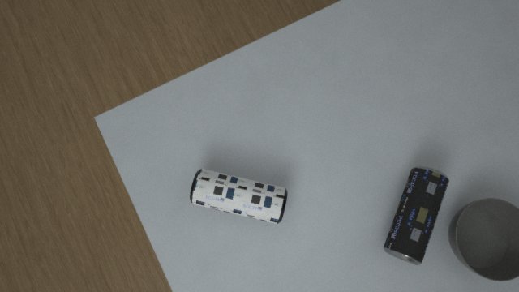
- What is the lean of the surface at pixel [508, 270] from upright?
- 15°
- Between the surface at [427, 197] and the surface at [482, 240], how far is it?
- 128 mm
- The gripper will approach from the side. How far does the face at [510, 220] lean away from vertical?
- 20°
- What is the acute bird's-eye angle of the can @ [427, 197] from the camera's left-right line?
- 66°
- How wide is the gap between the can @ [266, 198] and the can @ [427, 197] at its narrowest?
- 152 mm
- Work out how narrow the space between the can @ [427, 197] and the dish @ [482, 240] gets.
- 25 mm
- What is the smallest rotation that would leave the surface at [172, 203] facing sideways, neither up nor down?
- 90°
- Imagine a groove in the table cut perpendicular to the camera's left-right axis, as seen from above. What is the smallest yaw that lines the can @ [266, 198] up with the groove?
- 82°
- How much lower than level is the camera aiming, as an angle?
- 79°
